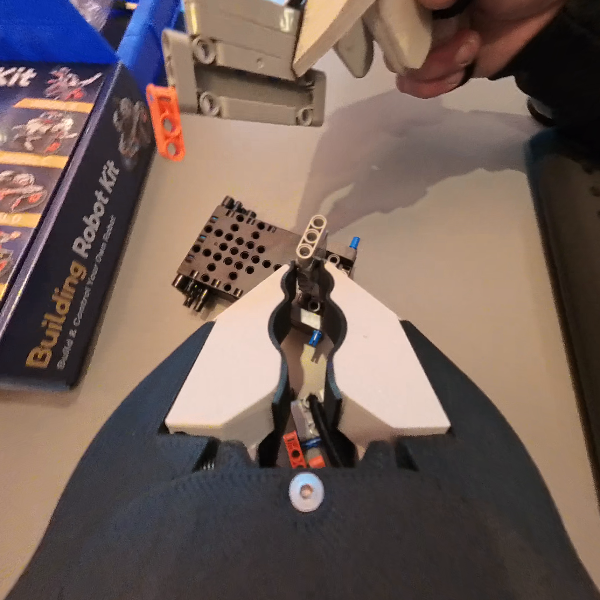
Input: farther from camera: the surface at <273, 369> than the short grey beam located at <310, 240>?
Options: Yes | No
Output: No
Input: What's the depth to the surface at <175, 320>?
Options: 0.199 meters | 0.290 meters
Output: 0.199 meters
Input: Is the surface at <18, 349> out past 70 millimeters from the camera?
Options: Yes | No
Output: Yes
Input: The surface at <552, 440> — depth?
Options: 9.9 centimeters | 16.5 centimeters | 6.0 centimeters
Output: 16.5 centimeters
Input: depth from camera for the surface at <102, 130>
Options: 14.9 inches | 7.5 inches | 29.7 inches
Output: 7.5 inches
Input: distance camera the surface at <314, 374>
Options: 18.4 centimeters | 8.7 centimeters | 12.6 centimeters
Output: 18.4 centimeters
